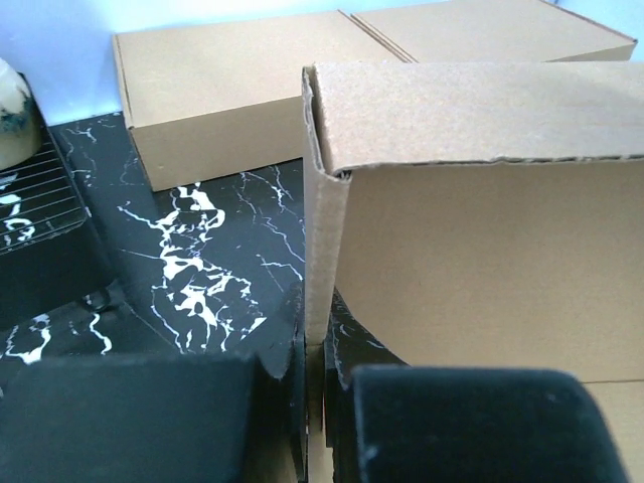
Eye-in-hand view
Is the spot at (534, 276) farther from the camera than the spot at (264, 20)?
No.
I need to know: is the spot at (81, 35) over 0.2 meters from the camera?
Yes.
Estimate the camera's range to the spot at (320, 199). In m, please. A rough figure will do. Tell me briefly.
Looks like 0.07 meters.
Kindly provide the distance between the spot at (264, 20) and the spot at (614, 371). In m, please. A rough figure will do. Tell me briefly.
Estimated: 0.45 meters.
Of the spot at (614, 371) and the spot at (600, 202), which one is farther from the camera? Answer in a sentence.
The spot at (614, 371) lies farther out.
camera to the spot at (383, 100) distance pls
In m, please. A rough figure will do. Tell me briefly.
0.09 meters, roughly.
